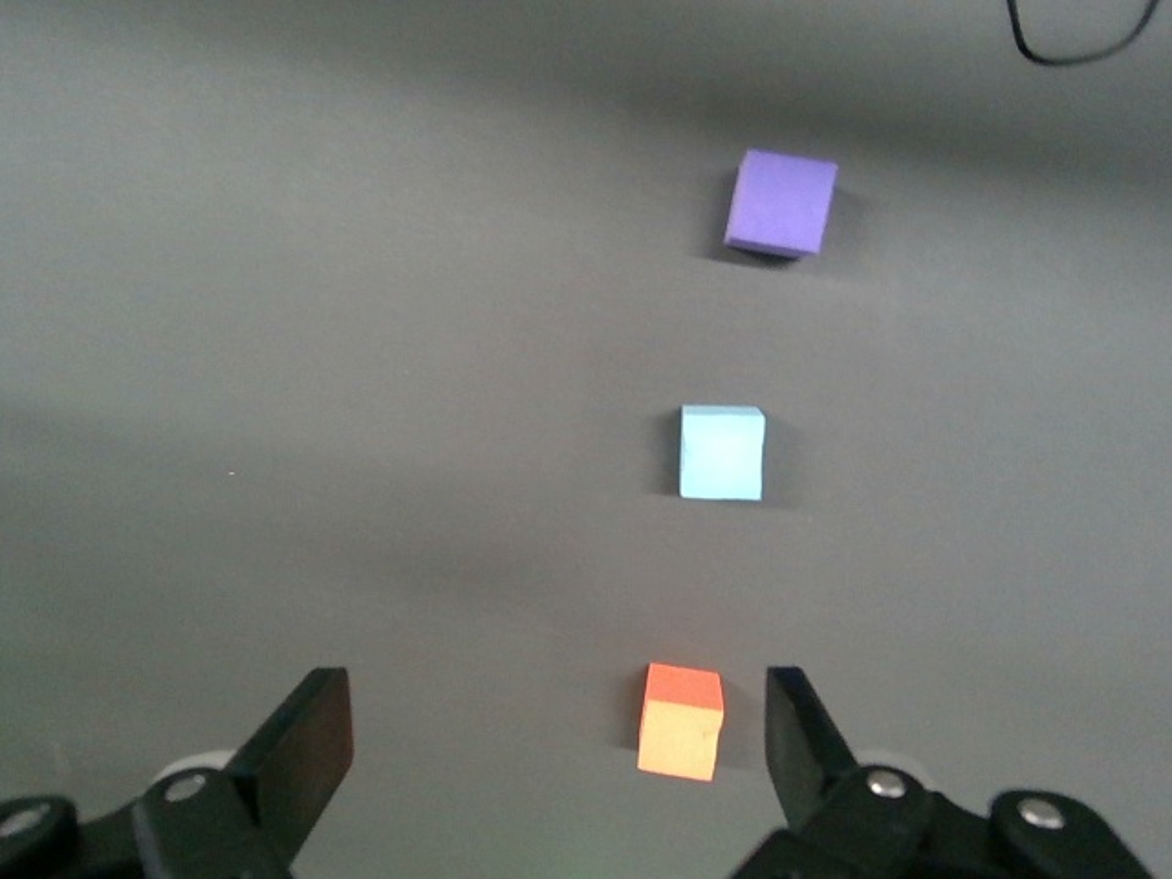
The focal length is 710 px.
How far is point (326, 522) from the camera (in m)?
0.621
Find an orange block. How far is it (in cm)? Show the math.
Location: (682, 700)
Edge pixels: (673, 774), (689, 669)
Span in pixels = sqrt((689 - 673)**2 + (774 - 669)**2) = 106 px
Actual span ~ 8.3 cm
Depth = focal length * actual span / span in pixels = 710 * 8.3 / 106 = 55.6 cm
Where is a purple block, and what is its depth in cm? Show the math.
Location: (782, 193)
Edge pixels: (735, 195), (826, 213)
Span in pixels = sqrt((826 - 735)**2 + (213 - 195)**2) = 93 px
Actual span ~ 6.4 cm
Depth = focal length * actual span / span in pixels = 710 * 6.4 / 93 = 48.9 cm
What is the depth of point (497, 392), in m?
0.587
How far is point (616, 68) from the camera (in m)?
0.537
